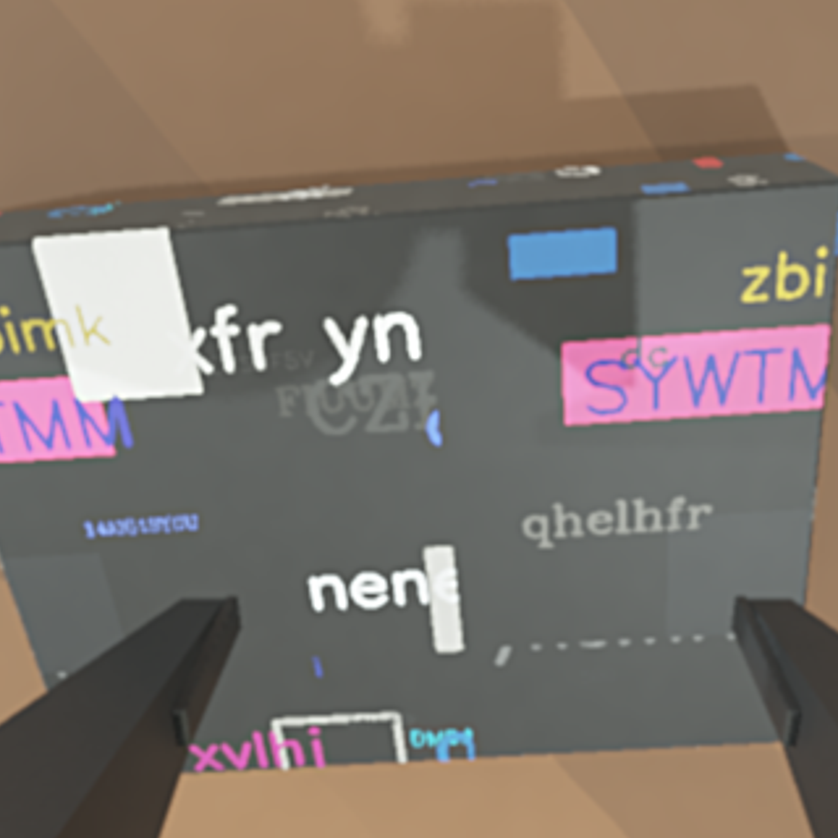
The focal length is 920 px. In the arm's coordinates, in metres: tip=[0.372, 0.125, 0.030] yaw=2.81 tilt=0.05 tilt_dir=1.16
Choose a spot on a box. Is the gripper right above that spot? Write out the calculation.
Box: pixel (407, 443)
Where the gripper would land: (487, 457)
Gap right in the picture: about -0.014 m
Gap up in the picture: about 0.004 m
Picture right, in the arm's axes = (cos(yaw), sin(yaw)) = (cos(2.81), sin(2.81)) = (-0.946, 0.326)
Picture up, in the arm's axes = (-sin(yaw), cos(yaw)) = (-0.326, -0.946)
Move = gap right * picture right + gap up * picture up = -0.014 * (-0.946, 0.326) + 0.004 * (-0.326, -0.946) = (0.012, -0.008) m
Goal = tip + move = (0.372, 0.125) + (0.012, -0.008) = (0.384, 0.117) m
Distance to move = sqrt(0.012^2 + (-0.008)^2) = 0.014 m
Lined up (within 0.02 m)? 0.014 < 0.02, so yes
